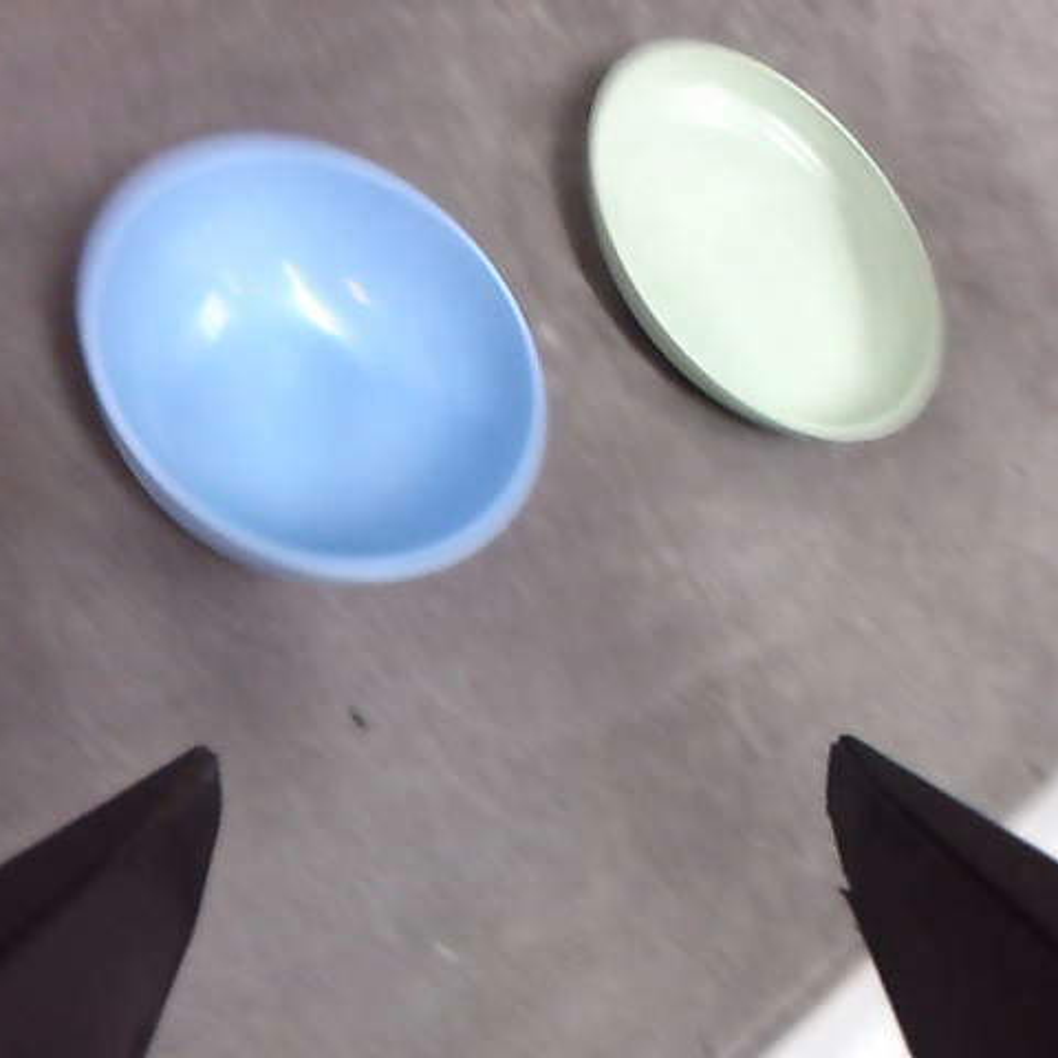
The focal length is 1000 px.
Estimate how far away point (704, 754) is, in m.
0.37
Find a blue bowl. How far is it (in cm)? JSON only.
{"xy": [309, 360], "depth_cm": 33.7}
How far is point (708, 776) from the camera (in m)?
0.37
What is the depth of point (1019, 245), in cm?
61.4
